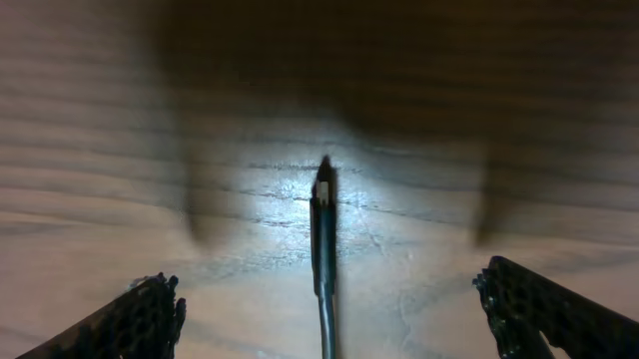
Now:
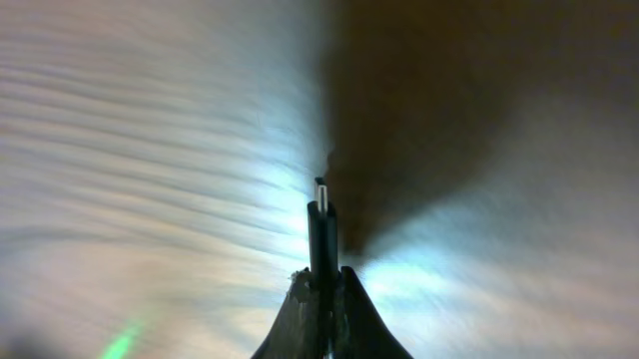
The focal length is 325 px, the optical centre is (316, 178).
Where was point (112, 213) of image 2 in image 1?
[41, 201]
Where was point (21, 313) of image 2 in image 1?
out of view
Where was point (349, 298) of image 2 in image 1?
on the gripper
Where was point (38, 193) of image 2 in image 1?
out of view
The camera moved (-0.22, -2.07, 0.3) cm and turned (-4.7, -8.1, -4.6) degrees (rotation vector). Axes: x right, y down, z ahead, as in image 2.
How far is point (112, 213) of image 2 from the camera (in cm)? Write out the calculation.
In image 1: (41, 201)
Lens distortion: small
With the camera's turn undone = (41, 201) rotated by (4.7, 8.1, 4.6) degrees = (112, 155)
Parallax in y = 155 - 213 = -58 px
Pixels from centre = 155 - 178 = -23 px
Depth = (focal length * move down - pixels from centre * move ahead) / parallax = (325 * (-2.07) - (-23) * 0.3) / (-58) = (-672.75 - (-6.9)) / (-58) = -665.85 / (-58) = 11.5 cm
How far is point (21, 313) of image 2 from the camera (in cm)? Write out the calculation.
In image 1: out of view, so can't triangulate
Depth ≈ 18.3 cm
